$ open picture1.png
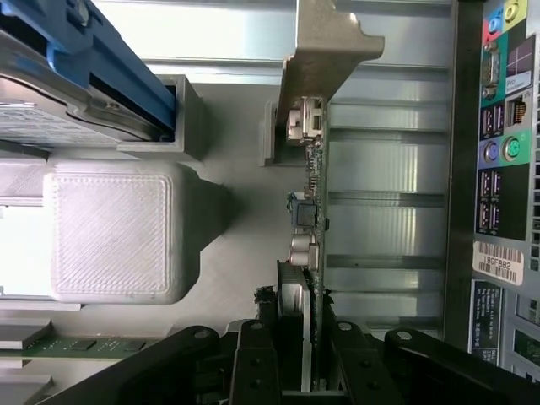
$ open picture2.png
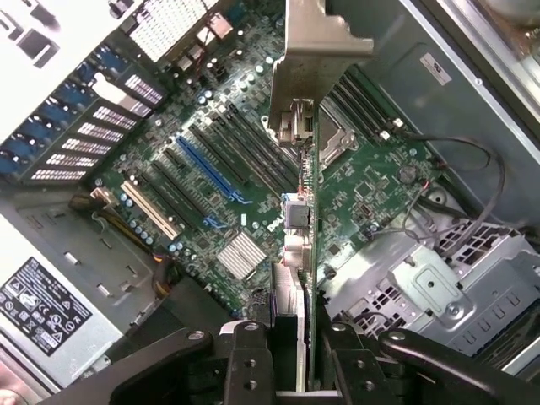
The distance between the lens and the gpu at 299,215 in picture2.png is 13.2 cm.
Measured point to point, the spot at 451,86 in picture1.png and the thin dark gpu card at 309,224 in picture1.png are 13.7 cm apart.
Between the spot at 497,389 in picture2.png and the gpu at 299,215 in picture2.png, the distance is 7.9 cm.
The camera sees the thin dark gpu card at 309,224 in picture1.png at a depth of 12.8 cm.
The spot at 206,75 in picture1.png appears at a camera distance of 20.6 cm.
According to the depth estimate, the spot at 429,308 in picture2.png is 32.6 cm from the camera.
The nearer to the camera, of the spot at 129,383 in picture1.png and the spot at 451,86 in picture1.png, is the spot at 129,383 in picture1.png.
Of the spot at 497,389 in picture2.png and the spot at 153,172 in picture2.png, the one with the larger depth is the spot at 153,172 in picture2.png.
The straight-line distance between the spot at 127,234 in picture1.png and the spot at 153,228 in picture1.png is 0.5 cm.
